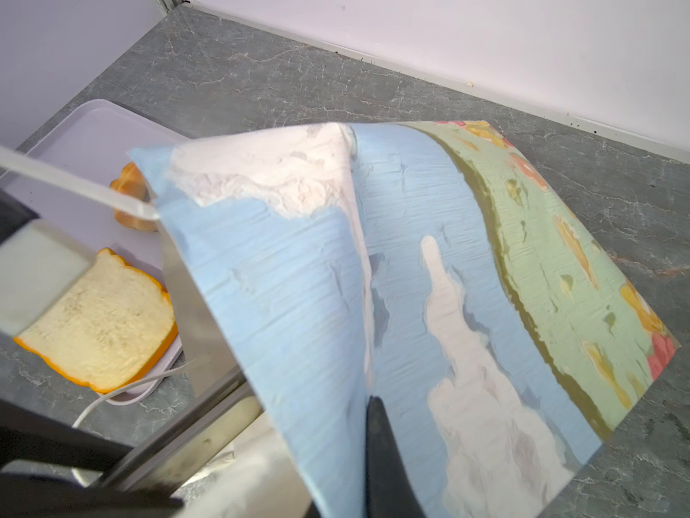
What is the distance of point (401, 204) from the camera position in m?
0.123

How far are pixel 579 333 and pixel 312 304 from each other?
13.5 cm

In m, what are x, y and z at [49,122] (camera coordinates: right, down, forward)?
(-0.457, -0.198, 0.475)

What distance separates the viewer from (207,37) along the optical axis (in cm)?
51.4

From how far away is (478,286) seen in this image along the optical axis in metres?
0.127

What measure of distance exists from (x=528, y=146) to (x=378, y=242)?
34.5 cm

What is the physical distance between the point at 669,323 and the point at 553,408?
10.56 inches

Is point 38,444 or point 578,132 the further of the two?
point 578,132

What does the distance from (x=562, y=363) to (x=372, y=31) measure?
48.1cm

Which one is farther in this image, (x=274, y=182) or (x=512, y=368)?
(x=512, y=368)

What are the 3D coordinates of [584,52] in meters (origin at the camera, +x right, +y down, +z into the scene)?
(0.281, -0.227, 0.315)

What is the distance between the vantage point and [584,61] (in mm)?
321

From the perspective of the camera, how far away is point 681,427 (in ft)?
0.773

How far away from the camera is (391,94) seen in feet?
1.347

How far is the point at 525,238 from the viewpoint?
142mm

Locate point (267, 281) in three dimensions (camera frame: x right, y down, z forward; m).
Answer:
(-0.020, 0.005, 0.077)

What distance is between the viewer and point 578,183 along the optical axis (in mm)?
324

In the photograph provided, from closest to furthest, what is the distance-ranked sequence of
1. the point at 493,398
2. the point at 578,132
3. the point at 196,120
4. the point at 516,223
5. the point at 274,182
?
the point at 274,182 < the point at 493,398 < the point at 516,223 < the point at 578,132 < the point at 196,120

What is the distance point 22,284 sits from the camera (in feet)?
0.310

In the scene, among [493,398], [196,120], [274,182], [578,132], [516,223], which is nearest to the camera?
[274,182]

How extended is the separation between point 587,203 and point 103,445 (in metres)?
0.444

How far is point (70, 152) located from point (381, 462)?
576mm

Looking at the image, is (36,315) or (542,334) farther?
(542,334)
